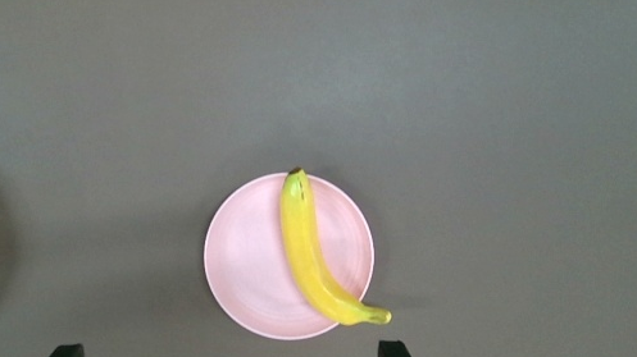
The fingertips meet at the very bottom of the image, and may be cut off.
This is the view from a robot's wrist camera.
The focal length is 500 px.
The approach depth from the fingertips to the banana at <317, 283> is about 40 cm.
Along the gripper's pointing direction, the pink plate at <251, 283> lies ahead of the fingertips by 42 cm.
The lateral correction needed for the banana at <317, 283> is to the right.
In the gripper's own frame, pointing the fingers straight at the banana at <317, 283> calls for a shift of 8 cm right and 12 cm down.
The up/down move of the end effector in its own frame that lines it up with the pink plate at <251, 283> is 12 cm down.
